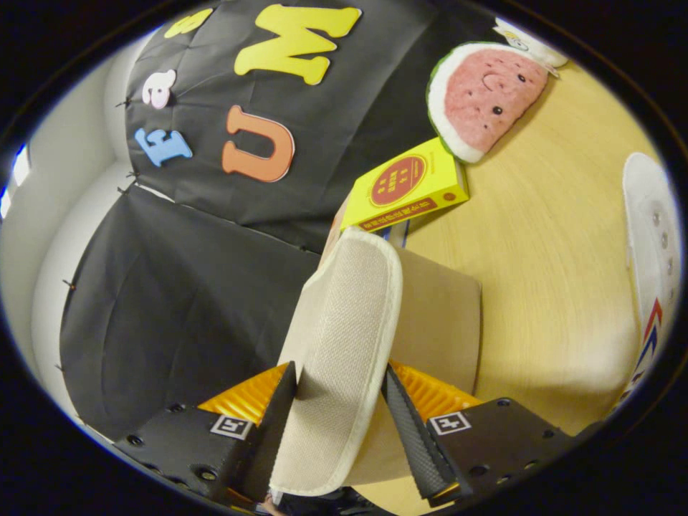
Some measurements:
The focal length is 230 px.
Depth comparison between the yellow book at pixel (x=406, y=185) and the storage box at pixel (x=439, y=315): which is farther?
That's the yellow book.

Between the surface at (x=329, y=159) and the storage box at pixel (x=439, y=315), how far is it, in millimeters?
About 673 millimeters.

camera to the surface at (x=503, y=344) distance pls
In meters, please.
Roughly 0.153 meters from the viewpoint.

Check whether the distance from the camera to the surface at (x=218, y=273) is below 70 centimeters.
No.

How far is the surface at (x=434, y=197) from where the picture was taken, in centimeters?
The camera is 31.5 centimeters from the surface at (x=434, y=197).

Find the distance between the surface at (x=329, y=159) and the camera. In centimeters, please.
Around 68.2 centimeters.

